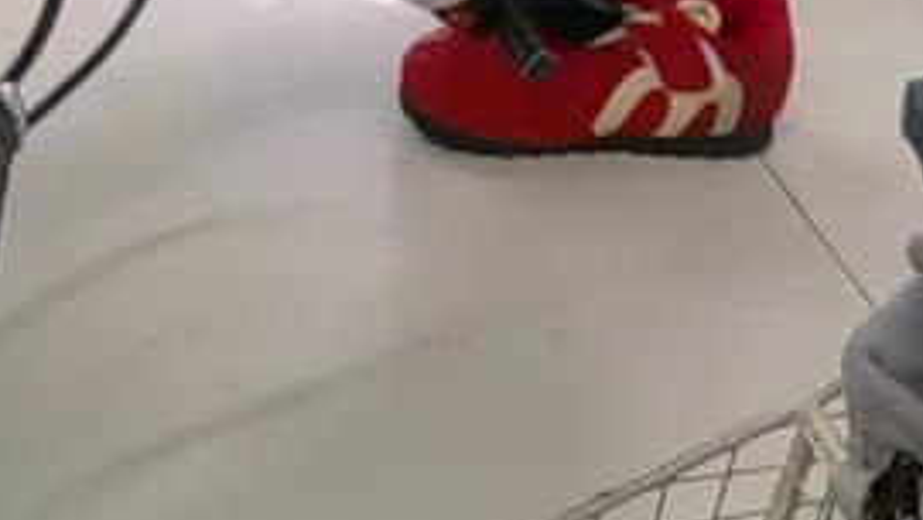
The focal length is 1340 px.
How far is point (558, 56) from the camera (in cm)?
53.9
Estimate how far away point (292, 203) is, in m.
0.52
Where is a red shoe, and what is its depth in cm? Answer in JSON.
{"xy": [692, 80], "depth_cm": 53.0}
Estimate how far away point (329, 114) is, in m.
0.57
